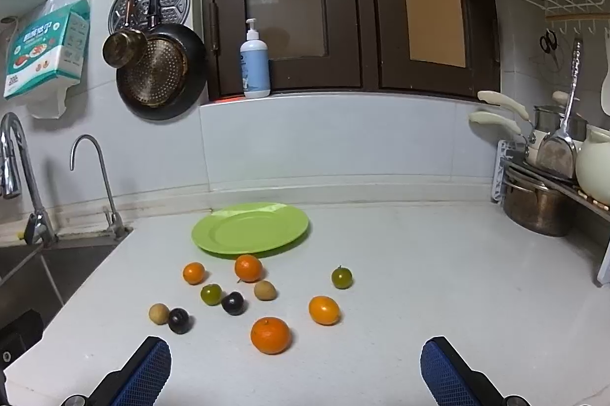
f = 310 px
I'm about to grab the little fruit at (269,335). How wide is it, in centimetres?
4 centimetres

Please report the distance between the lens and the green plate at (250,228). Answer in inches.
23 inches

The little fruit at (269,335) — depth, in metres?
0.30 metres

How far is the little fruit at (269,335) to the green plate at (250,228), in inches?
12 inches

